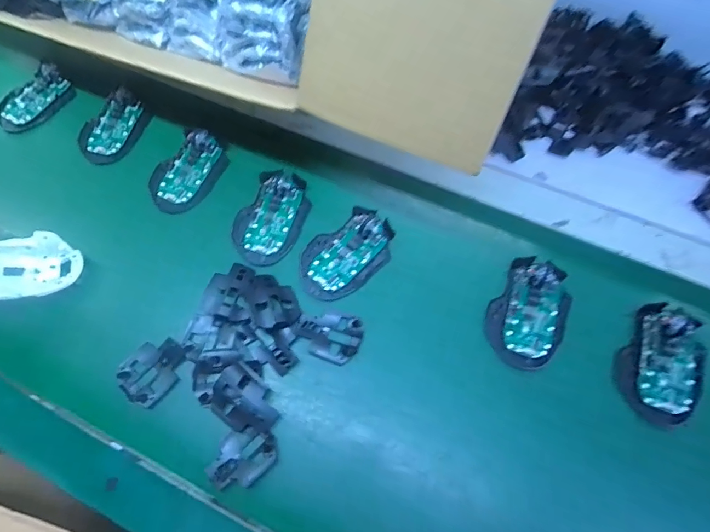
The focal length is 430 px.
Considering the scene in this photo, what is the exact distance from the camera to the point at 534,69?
0.560 metres

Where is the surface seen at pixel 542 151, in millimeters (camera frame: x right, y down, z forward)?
(224, -139, 543)

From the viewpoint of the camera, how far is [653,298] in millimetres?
468

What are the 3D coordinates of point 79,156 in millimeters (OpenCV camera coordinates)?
(-346, -137, 516)

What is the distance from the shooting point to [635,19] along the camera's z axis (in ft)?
1.851

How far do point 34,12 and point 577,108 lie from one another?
66.2cm

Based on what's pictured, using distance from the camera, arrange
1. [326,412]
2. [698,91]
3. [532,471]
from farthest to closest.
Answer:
[698,91] > [532,471] > [326,412]

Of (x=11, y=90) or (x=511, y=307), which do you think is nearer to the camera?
(x=511, y=307)

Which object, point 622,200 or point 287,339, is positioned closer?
point 287,339

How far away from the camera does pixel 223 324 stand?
446mm

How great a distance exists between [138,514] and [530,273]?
0.444 meters

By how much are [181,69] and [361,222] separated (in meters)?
0.264

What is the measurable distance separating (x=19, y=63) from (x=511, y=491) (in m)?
0.853

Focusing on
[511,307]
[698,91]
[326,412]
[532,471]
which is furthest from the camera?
[698,91]

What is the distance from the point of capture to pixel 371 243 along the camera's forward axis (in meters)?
0.482

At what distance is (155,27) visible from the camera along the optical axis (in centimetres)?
46.4

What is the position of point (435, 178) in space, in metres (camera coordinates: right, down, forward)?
(0.097, -0.108, 0.540)

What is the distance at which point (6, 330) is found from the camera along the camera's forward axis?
451mm

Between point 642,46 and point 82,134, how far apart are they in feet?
2.308

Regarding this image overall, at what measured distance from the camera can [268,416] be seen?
15.64 inches

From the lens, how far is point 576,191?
1.730ft

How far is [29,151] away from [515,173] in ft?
1.984
